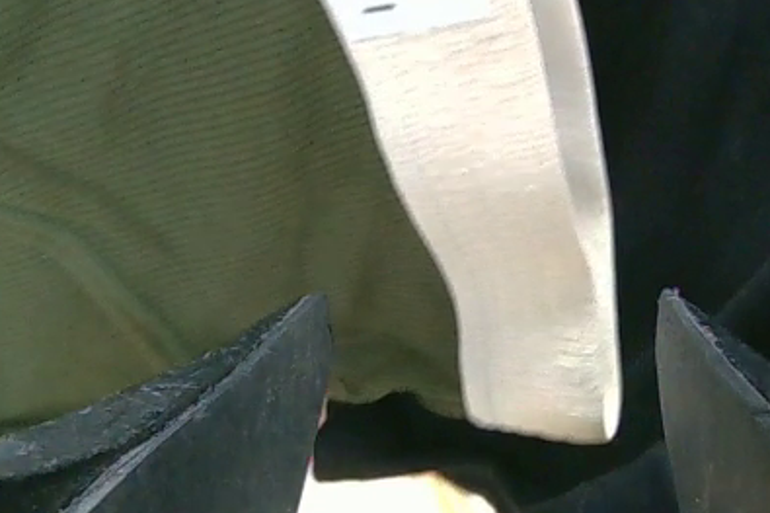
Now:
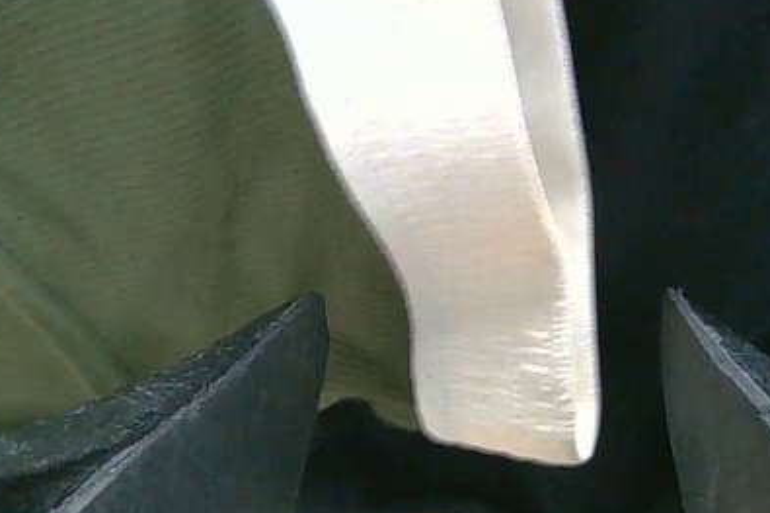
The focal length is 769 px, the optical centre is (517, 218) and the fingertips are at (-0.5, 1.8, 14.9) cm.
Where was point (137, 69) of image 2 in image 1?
[233, 114]
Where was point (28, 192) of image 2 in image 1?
[130, 214]
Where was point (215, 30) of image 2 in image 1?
[303, 83]
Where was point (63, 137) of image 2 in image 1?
[164, 168]
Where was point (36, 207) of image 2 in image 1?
[135, 227]
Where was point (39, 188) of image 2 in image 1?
[140, 211]
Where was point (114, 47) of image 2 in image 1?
[215, 97]
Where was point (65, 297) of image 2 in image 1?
[154, 304]
